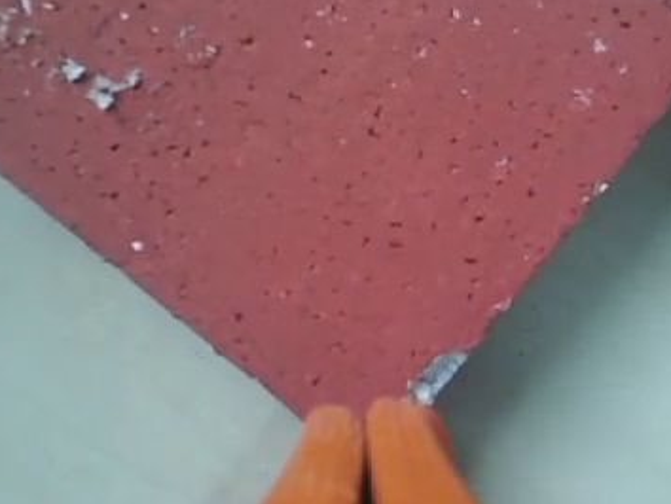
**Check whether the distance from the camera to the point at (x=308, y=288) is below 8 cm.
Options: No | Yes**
No

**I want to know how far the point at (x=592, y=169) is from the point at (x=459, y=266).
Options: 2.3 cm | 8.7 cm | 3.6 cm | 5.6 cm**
3.6 cm

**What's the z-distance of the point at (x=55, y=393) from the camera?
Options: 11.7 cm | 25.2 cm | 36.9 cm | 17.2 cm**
25.2 cm

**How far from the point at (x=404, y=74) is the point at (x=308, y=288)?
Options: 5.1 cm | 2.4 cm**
5.1 cm

